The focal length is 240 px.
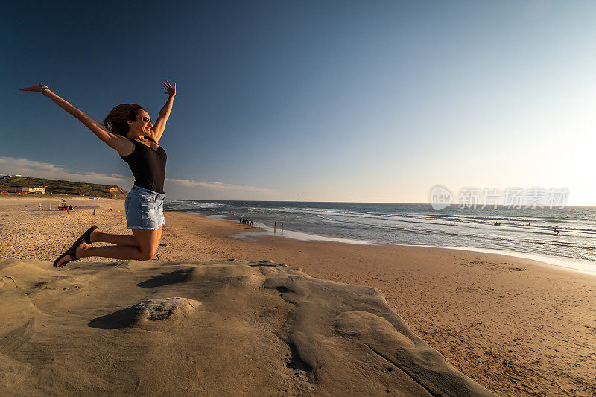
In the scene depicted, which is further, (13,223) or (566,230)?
(566,230)

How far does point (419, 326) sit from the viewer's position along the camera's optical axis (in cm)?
496

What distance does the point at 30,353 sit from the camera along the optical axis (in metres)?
1.98

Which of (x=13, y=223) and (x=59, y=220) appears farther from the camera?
(x=59, y=220)

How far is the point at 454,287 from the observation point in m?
7.68

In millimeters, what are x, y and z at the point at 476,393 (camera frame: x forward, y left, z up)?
(1914, -1449, -1585)

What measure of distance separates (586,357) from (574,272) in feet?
31.9

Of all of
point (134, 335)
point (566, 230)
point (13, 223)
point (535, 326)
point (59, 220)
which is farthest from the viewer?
point (566, 230)

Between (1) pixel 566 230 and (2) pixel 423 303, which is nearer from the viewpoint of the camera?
(2) pixel 423 303

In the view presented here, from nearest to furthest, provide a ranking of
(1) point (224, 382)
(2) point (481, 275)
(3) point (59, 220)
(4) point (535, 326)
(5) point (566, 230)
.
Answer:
(1) point (224, 382) → (4) point (535, 326) → (2) point (481, 275) → (3) point (59, 220) → (5) point (566, 230)

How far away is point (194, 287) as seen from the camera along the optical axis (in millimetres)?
3723

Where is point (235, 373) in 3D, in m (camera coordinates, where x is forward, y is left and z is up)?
(1.96, 0.52, -1.45)

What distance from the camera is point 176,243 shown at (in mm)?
13781

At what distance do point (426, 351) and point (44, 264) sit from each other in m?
6.74

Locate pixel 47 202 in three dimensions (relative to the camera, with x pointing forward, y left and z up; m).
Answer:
(40.72, 43.30, -0.64)

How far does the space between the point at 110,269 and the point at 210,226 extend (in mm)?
22720

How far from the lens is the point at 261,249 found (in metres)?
14.3

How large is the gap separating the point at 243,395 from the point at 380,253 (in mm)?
13218

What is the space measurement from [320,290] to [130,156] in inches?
130

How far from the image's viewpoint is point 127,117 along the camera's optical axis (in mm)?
2895

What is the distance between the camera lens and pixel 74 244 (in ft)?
10.2

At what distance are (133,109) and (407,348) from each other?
4.19 meters

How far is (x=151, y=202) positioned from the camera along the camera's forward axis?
9.33 ft
